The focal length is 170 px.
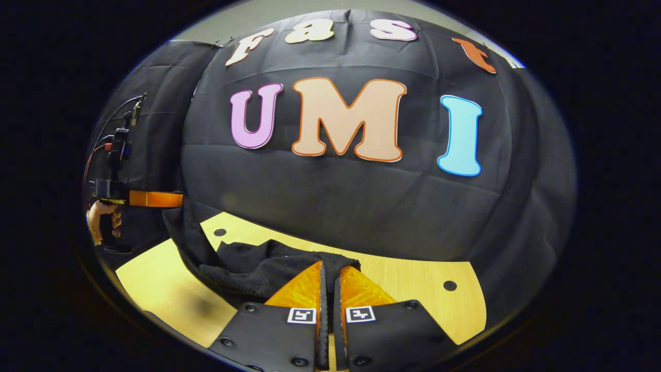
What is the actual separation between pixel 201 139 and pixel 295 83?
0.595 metres

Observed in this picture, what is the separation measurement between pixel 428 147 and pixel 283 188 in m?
0.509

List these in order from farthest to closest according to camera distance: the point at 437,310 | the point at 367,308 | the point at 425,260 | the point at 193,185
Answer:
the point at 193,185 > the point at 425,260 > the point at 437,310 > the point at 367,308

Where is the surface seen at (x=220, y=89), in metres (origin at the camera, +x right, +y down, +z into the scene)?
(-0.527, -0.639, 0.537)

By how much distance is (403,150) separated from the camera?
443mm

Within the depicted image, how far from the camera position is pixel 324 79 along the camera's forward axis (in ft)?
1.368

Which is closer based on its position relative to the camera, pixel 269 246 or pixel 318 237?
pixel 269 246

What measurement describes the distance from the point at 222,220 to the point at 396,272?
0.696m

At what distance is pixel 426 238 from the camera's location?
0.501m

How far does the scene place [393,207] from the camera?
1.662ft

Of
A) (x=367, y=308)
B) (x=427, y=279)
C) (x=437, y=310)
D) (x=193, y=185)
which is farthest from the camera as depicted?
(x=193, y=185)

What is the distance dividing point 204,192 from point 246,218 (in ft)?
1.108

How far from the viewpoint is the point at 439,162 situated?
1.374 ft

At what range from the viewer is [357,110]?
0.432 metres

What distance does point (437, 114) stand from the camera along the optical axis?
37.1 centimetres

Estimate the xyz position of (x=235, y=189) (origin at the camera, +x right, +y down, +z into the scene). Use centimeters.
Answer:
(-39.8, -6.5, 67.6)

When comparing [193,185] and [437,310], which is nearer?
[437,310]

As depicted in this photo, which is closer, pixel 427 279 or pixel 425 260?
pixel 427 279

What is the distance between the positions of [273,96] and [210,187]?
0.586 metres

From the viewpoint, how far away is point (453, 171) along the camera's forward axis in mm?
413

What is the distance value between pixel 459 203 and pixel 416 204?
0.159 meters

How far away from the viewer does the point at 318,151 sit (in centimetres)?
51.2

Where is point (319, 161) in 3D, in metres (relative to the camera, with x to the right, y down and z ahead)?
(-0.019, -0.147, 0.526)
